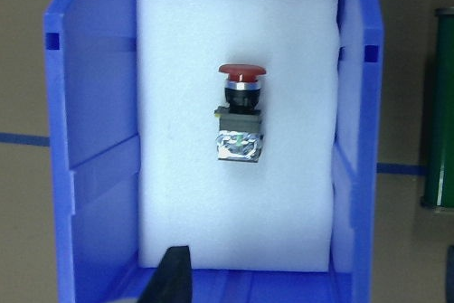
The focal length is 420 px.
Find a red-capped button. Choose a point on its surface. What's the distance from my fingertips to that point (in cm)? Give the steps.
Where the fingertips would meet: at (322, 254), depth ≈ 16.0 cm
Red-capped button: at (240, 72), depth ≈ 32.8 cm
Forward = object depth − fingertip depth = 32.8 − 16.0 = 16.8 cm
Right of the fingertips ≈ -5.1 cm
Down from the fingertips ≈ -8.2 cm
Straight-line distance = √(forward² + right² + down²) = √(16.8² + (-5.1)² + (-8.2)²) = 19.4 cm
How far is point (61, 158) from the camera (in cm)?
25.9
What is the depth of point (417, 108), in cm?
36.5
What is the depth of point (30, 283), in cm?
36.7
